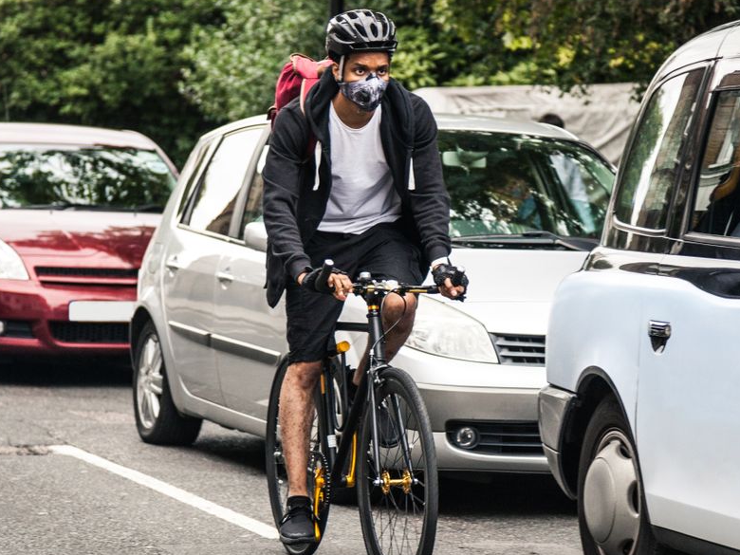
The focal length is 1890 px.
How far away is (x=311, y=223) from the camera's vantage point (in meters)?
6.51

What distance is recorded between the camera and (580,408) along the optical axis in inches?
249

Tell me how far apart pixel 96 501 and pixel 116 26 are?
72.8 feet

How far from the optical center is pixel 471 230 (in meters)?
8.71

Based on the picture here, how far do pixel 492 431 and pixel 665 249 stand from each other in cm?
198

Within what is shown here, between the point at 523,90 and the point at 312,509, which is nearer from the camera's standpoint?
the point at 312,509

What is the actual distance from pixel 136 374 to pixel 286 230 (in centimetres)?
424

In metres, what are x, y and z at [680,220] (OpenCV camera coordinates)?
(0.96, -0.18, 5.82)

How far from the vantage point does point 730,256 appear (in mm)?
5486

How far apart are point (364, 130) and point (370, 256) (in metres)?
0.44

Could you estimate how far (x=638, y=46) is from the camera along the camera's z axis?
1318 centimetres

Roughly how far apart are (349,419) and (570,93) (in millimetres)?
9079

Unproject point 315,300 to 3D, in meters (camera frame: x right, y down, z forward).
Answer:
(-0.19, 0.08, 6.50)

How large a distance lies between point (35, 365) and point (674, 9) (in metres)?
6.02

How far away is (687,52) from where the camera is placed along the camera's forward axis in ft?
20.0

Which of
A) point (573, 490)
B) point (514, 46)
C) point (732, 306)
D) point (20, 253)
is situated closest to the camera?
point (732, 306)

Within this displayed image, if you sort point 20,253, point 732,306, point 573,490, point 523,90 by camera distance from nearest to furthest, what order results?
point 732,306, point 573,490, point 20,253, point 523,90

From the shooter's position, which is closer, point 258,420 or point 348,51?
point 348,51

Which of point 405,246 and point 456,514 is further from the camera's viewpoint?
point 456,514

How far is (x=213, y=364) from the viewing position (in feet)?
29.8

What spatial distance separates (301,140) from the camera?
6429mm

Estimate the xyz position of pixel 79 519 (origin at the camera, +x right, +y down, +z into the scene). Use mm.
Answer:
(-1185, 986, 7699)

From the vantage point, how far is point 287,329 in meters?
6.59
